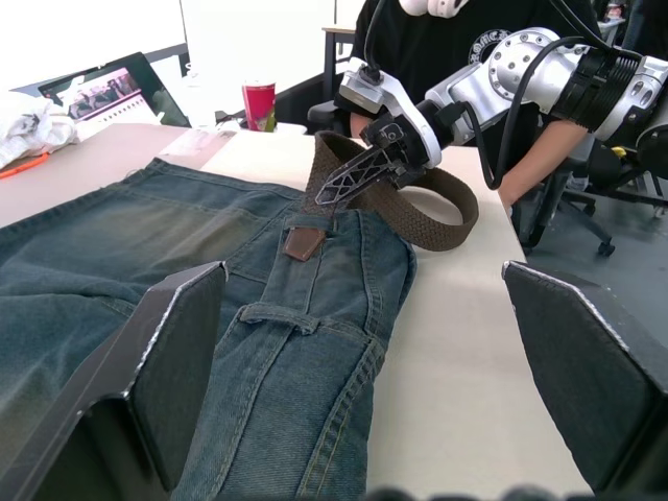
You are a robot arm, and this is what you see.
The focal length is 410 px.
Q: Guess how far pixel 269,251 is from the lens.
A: 36.8 cm
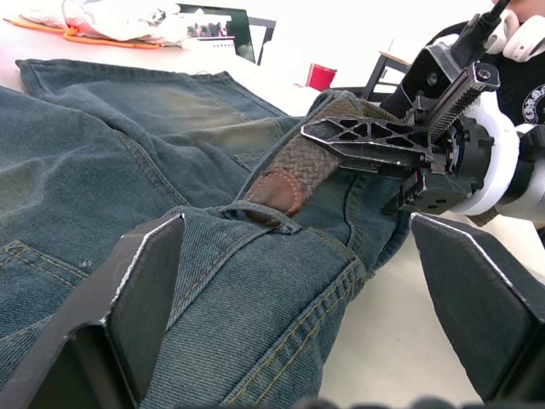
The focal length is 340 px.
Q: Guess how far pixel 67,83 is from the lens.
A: 33.9 cm
